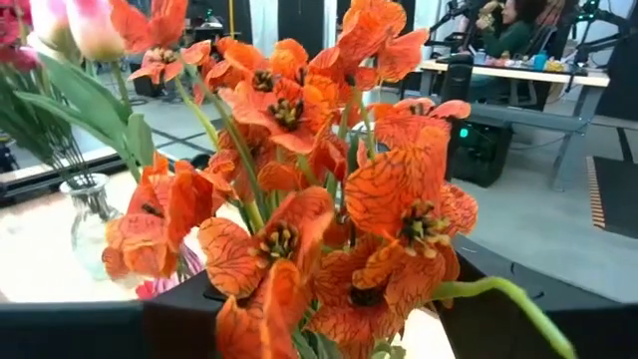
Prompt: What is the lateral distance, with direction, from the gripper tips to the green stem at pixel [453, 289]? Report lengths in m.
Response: 0.021 m to the right.

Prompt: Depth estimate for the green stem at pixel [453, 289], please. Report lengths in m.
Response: 0.079 m.

